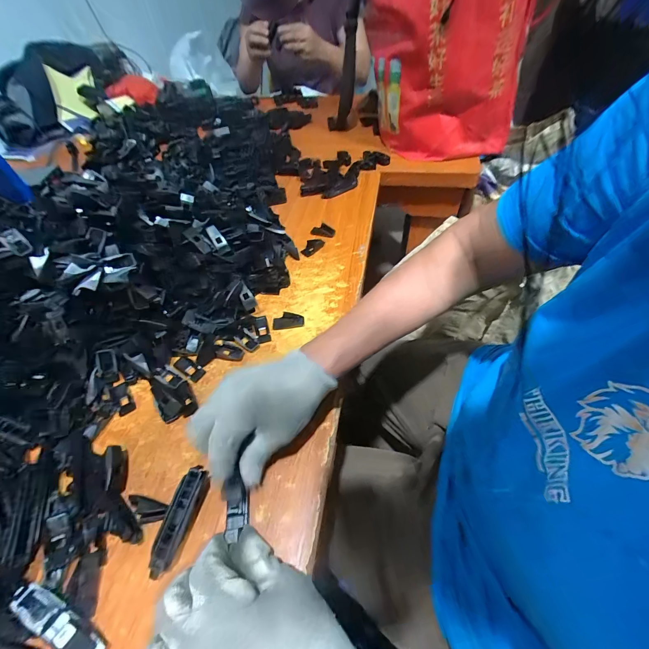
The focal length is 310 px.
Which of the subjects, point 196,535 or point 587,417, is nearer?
point 587,417

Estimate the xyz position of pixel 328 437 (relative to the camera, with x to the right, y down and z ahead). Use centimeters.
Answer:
(0.4, 11.4, 31.4)

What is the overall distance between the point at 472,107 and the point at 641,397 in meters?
0.643

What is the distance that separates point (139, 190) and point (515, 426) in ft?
1.671

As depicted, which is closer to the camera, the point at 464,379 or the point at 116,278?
the point at 116,278

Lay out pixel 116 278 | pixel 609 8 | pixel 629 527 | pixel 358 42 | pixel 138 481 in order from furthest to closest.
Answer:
pixel 358 42
pixel 609 8
pixel 116 278
pixel 138 481
pixel 629 527

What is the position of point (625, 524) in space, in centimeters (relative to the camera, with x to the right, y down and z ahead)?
(17.1, 11.4, 17.7)

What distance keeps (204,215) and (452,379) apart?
434 mm

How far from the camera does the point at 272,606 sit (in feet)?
0.648

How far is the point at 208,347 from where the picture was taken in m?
0.385

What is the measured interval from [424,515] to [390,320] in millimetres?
211

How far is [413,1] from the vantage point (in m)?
0.532

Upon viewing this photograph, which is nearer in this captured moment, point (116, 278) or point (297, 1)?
point (116, 278)

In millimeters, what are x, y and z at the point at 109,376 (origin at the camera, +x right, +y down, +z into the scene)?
(-253, 61, 367)

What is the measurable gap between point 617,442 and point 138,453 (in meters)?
0.400

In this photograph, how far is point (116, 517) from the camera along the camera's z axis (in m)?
0.269

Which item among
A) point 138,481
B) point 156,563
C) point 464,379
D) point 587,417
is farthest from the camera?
point 464,379

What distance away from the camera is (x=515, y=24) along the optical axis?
0.517m

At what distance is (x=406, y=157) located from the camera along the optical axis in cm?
68.2

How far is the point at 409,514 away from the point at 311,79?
4.250 ft

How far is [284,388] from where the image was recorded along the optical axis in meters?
0.268

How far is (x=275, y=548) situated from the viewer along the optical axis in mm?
261

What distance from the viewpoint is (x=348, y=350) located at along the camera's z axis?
0.296 metres
